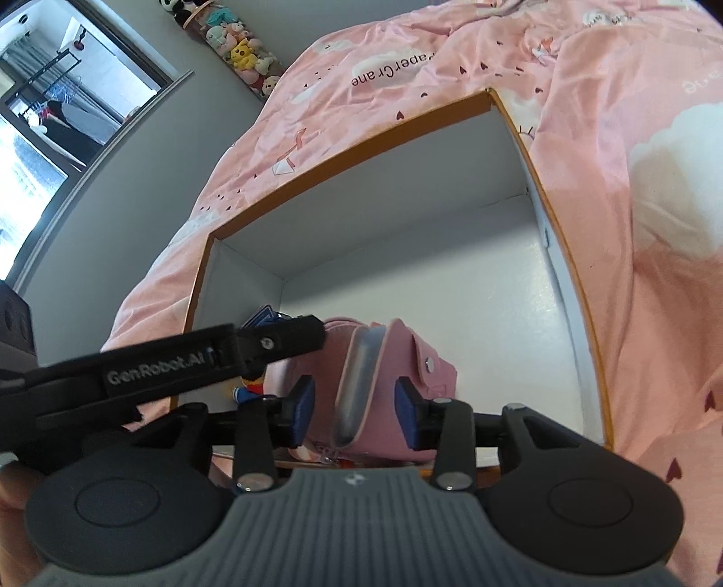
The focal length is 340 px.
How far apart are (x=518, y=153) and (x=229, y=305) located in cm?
29.7

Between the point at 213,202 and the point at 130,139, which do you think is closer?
the point at 213,202

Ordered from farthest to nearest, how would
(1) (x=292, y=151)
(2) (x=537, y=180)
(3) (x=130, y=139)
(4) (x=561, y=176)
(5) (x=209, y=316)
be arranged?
(3) (x=130, y=139) > (1) (x=292, y=151) > (5) (x=209, y=316) > (4) (x=561, y=176) > (2) (x=537, y=180)

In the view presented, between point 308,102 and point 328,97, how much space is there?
0.055 metres

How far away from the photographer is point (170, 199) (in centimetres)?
146.5

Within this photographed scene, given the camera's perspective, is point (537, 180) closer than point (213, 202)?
Yes

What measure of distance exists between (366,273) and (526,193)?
0.171 meters

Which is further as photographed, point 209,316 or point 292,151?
point 292,151

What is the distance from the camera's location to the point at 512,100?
31.3 centimetres

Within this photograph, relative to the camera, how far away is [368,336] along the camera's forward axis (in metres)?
0.160

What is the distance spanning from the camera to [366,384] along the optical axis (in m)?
0.146

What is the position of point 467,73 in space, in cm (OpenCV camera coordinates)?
(17.3, -36.0, 41.7)

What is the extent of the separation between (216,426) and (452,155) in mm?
235

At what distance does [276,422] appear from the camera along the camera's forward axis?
9.1 cm

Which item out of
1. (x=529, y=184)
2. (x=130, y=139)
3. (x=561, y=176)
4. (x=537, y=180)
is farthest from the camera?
(x=130, y=139)

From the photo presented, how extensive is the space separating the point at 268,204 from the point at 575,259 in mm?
258

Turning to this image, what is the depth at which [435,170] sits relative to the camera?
24.7cm

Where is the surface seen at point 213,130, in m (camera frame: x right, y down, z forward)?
(-0.841, -1.017, 1.662)

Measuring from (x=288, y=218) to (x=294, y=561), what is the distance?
297mm

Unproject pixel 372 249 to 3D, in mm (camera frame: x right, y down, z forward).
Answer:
(16, -55, 339)

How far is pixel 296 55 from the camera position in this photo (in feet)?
5.682

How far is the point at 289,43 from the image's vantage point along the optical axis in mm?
1646

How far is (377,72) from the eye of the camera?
53.9 centimetres
